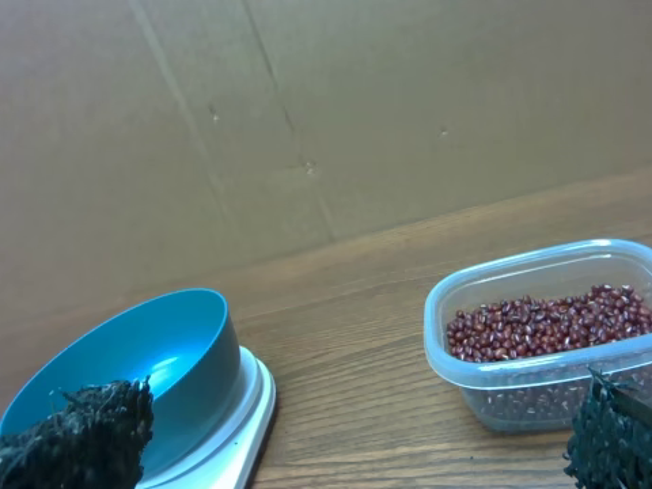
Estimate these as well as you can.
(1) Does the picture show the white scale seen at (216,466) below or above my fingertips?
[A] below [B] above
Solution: [A] below
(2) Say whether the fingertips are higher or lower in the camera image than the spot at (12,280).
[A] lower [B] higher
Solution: [A] lower
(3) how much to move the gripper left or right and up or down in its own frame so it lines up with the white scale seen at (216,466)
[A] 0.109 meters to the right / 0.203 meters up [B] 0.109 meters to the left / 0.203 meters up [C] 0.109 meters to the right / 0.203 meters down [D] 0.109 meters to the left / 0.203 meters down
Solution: [D] 0.109 meters to the left / 0.203 meters down
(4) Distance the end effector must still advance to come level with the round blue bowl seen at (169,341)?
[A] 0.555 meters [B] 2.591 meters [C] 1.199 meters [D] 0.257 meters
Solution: [D] 0.257 meters
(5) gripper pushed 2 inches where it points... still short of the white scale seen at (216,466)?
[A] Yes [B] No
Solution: [A] Yes
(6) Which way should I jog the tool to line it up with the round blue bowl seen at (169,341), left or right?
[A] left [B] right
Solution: [A] left
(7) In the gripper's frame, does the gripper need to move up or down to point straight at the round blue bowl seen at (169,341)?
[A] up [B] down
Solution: [B] down
